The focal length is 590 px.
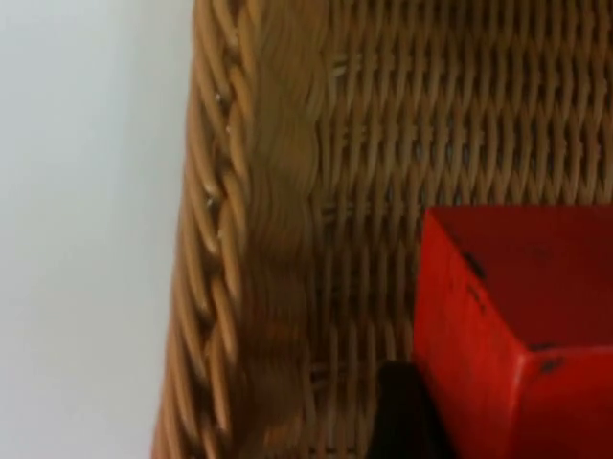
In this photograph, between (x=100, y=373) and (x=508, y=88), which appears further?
(x=508, y=88)

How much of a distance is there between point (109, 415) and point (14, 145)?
0.088m

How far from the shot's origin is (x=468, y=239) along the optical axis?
0.118 meters

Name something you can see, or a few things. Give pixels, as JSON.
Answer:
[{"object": "bright red cube", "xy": [517, 326]}]

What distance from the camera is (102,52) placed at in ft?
0.633

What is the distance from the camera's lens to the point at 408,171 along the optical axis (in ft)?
0.598

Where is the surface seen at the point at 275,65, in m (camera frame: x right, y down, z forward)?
(-0.008, -0.042, 0.141)

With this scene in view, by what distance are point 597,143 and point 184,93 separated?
0.439ft

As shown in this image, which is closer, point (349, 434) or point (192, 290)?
point (192, 290)

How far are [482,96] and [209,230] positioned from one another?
0.371ft

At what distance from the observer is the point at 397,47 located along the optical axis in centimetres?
19.1

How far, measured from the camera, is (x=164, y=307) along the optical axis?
0.177m

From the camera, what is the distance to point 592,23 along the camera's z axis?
0.650 ft

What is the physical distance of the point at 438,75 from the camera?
18.9cm

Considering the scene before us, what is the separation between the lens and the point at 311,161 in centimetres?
17.4

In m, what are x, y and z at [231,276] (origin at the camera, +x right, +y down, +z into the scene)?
(-0.016, 0.007, 0.116)

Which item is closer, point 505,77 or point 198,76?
point 198,76
